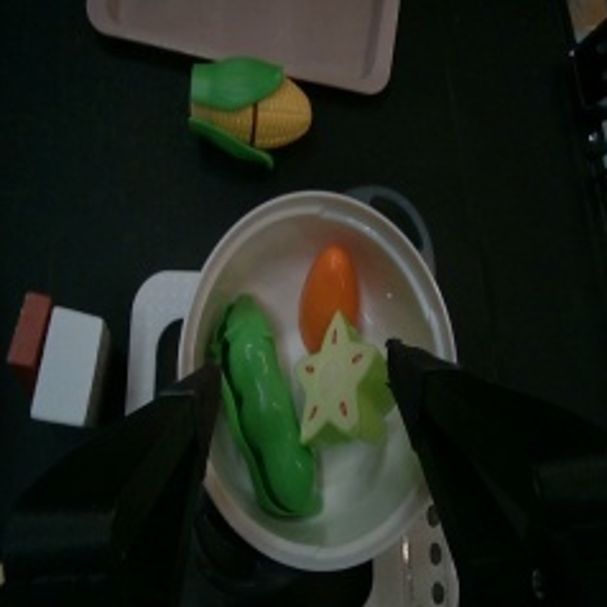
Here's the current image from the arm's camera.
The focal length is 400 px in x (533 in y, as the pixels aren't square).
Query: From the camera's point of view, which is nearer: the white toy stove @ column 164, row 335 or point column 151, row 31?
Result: white toy stove @ column 164, row 335
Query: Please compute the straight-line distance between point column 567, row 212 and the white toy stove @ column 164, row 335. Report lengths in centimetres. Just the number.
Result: 31.7
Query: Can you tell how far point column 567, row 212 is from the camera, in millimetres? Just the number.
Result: 324
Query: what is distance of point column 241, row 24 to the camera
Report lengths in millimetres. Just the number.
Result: 309
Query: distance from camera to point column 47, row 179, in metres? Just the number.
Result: 0.258
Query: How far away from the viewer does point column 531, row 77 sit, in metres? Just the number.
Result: 0.346
